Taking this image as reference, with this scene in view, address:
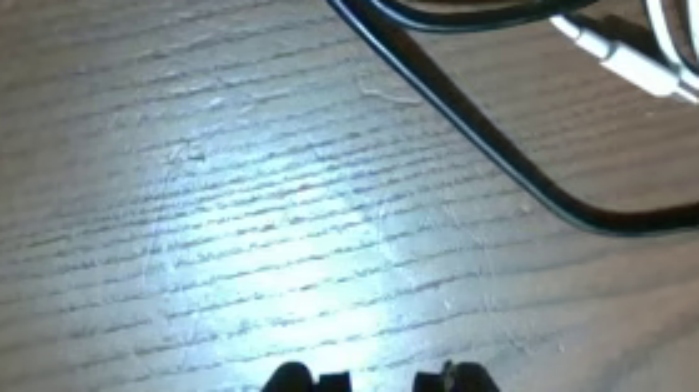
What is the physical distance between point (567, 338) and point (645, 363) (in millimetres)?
28

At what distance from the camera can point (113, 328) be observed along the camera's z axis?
195mm

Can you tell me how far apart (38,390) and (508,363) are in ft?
0.388

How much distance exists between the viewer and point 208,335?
0.201 metres

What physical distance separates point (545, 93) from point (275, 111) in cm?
6.3

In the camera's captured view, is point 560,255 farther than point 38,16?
Yes

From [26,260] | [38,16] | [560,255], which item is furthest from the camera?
[560,255]

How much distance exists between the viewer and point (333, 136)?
0.600 feet

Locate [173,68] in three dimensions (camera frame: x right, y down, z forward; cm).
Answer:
(-3.7, -2.7, 17.0)

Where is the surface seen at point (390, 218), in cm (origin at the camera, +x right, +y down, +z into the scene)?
(1.0, 0.5, 19.5)

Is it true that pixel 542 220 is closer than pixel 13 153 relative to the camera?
No

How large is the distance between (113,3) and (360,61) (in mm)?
53

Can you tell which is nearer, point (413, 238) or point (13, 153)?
point (13, 153)

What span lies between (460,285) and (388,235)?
0.98 inches

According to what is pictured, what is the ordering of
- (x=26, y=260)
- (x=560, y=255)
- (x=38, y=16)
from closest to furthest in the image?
(x=38, y=16), (x=26, y=260), (x=560, y=255)

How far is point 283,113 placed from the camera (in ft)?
0.585

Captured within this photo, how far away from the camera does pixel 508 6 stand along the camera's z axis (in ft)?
0.577

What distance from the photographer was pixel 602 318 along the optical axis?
0.220 meters

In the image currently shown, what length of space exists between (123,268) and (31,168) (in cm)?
3.1

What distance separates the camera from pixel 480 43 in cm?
17.9

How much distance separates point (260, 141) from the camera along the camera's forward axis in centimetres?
18.0

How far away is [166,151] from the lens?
178 mm

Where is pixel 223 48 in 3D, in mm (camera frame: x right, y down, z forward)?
(-26, -31, 170)
